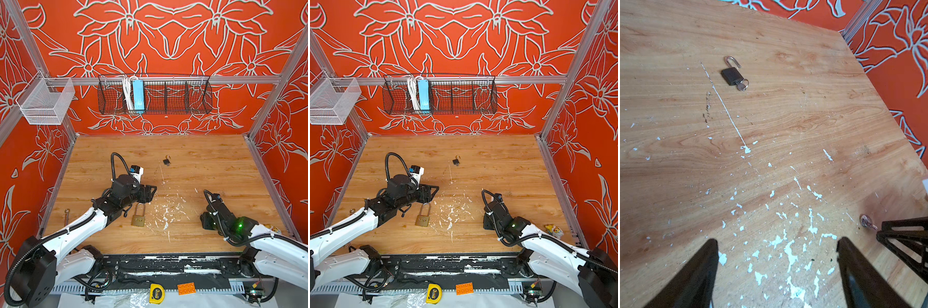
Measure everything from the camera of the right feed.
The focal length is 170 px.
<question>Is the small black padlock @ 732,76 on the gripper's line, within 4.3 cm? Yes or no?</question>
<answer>No</answer>
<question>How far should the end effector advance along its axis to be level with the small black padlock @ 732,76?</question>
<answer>27.7 cm</answer>
